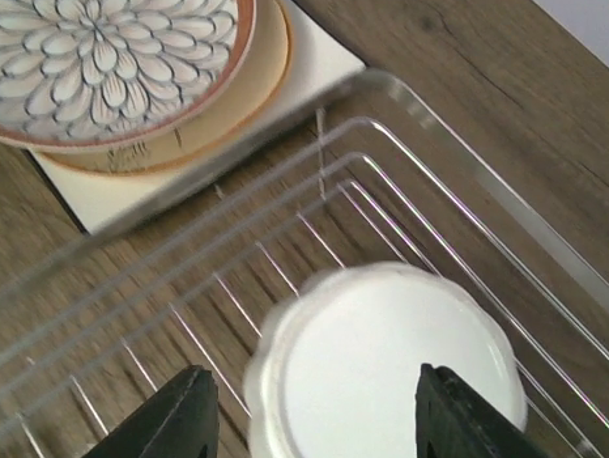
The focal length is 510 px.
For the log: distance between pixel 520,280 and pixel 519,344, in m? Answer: Somewhere around 0.041 m.
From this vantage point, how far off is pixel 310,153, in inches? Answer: Around 13.7 in.
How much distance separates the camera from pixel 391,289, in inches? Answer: That's 9.6 in.
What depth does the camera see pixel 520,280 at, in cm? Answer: It's 32.5 cm away.
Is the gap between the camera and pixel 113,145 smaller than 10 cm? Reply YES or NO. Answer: NO
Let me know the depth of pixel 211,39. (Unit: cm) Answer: 32.9 cm or so.
